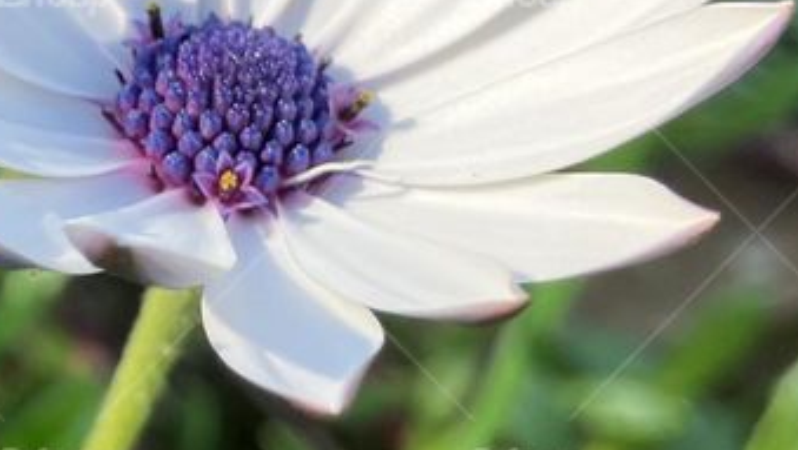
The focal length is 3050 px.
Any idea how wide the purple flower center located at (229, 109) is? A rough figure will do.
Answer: 14 mm
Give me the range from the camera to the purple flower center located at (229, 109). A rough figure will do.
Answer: 177 mm
